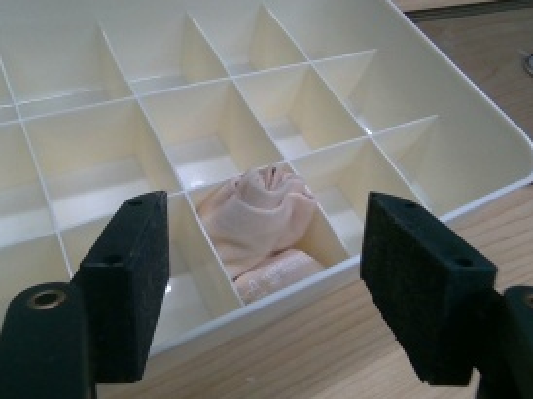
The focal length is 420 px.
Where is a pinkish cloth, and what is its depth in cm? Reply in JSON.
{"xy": [255, 213], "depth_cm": 18.1}
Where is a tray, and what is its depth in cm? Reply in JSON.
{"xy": [43, 96], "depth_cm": 26.4}
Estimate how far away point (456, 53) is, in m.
0.393
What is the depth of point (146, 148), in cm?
22.9
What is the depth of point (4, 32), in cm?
22.5
